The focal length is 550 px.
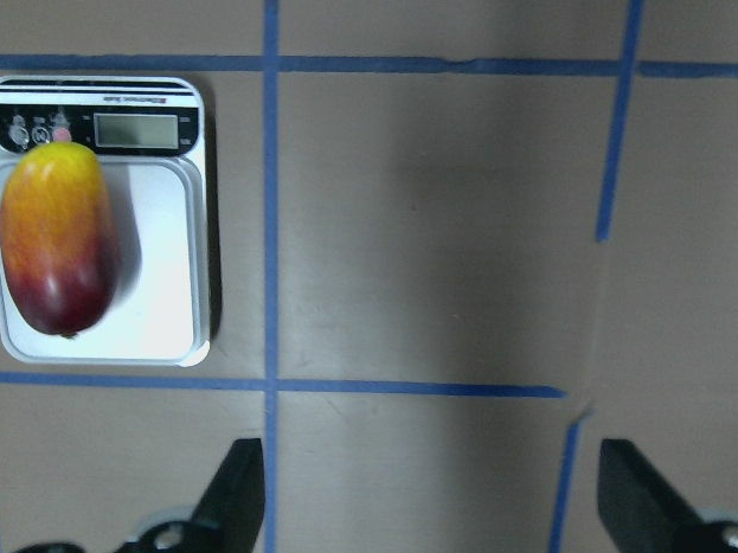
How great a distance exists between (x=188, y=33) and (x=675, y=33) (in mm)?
336

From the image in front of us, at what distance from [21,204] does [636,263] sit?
41.8 cm

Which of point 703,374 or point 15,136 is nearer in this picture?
point 15,136

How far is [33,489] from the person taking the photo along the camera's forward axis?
456 mm

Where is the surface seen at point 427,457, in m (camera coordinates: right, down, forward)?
(0.047, 0.146, 0.441)

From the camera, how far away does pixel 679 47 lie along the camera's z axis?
0.375 m

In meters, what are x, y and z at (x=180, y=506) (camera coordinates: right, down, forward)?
(-0.155, 0.189, 0.452)

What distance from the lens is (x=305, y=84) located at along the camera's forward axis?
1.265ft

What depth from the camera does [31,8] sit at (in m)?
0.379

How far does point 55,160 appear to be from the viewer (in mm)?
344

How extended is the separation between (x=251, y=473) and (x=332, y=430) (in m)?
0.311

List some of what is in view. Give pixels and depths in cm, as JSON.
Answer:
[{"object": "display", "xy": [136, 132], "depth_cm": 37.8}]

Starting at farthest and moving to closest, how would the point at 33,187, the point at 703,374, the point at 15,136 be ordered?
the point at 703,374
the point at 15,136
the point at 33,187

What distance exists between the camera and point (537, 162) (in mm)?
393

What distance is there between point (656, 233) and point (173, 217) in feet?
1.148

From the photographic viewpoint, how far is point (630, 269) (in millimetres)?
407

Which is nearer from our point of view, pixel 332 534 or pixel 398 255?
pixel 398 255

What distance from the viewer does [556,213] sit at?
0.400m
